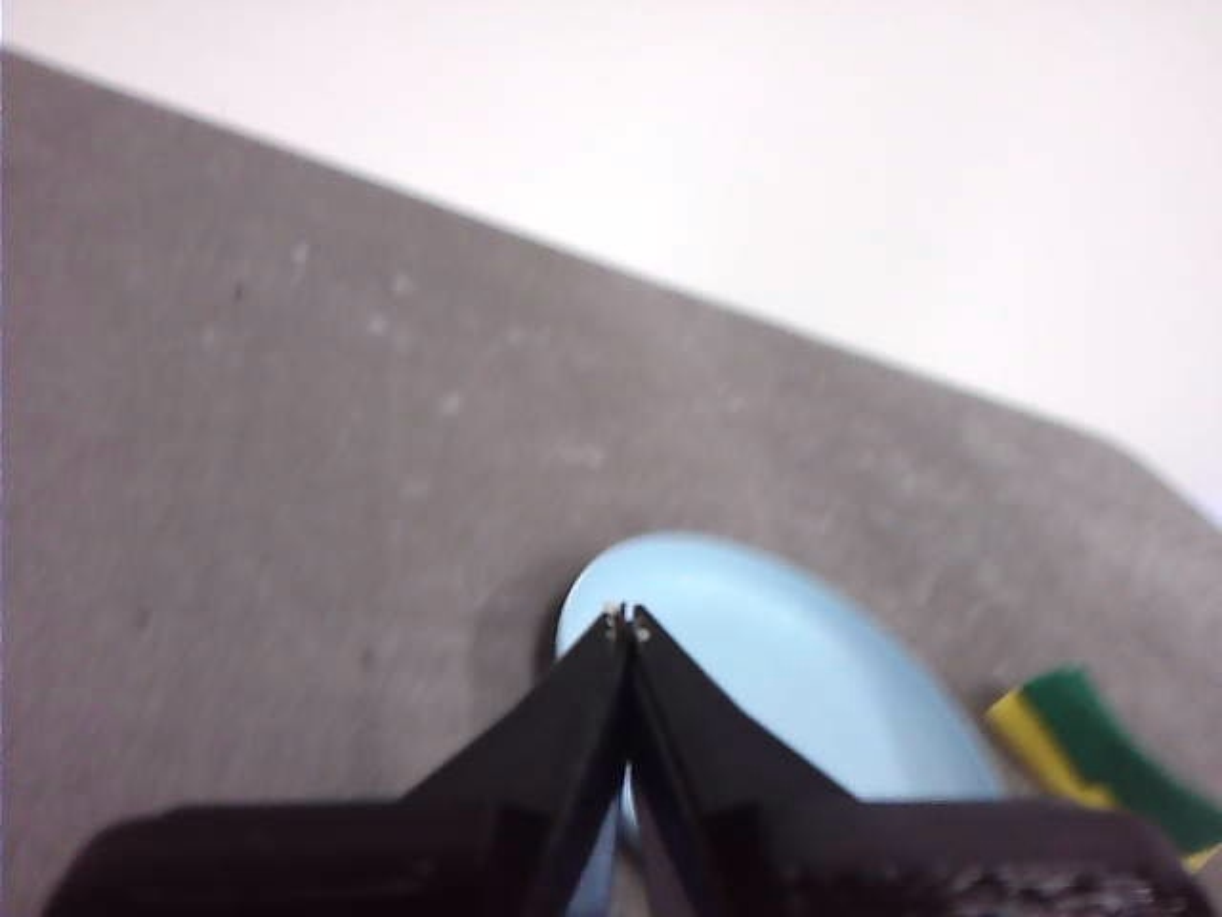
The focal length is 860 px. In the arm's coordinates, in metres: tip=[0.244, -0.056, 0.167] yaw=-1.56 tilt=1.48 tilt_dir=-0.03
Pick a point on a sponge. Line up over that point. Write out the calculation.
Sponge: pixel (1108, 755)
Going straight down, the gripper lands: below the picture
Gap right in the picture ≈ 0.305 m
Gap up in the picture ≈ 0.205 m
Picture right, in the arm's axes = (cos(yaw), sin(yaw)) = (cos(-1.56), sin(-1.56)) = (0.011, -1.000)
Picture up, in the arm's axes = (-sin(yaw), cos(yaw)) = (1.000, 0.011)
Move = gap right × picture right + gap up × picture up = 0.305 × (0.011, -1.000) + 0.205 × (1.000, 0.011) = (0.208, -0.303) m
Goal = tip + move = (0.244, -0.056) + (0.208, -0.303) = (0.452, -0.359) m
Length of the move = √(0.208² + (-0.303)²) = 0.368 m
Lined up before moving (within 0.02 m)? 0.368 ≥ 0.02, so no
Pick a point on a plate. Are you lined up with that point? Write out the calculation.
Plate: pixel (802, 669)
Going straight down, the gripper lands: below the picture
Gap right in the picture ≈ 0.155 m
Gap up in the picture ≈ 0.220 m
Picture right, in the arm's axes = (cos(yaw), sin(yaw)) = (cos(-1.56), sin(-1.56)) = (0.011, -1.000)
Picture up, in the arm's axes = (-sin(yaw), cos(yaw)) = (1.000, 0.011)
Move = gap right × picture right + gap up × picture up = 0.155 × (0.011, -1.000) + 0.220 × (1.000, 0.011) = (0.222, -0.153) m
Goal = tip + move = (0.244, -0.056) + (0.222, -0.153) = (0.466, -0.209) m
Length of the move = √(0.222² + (-0.153)²) = 0.270 m
Lined up (within 0.02 m)? 0.270 ≥ 0.02, so no
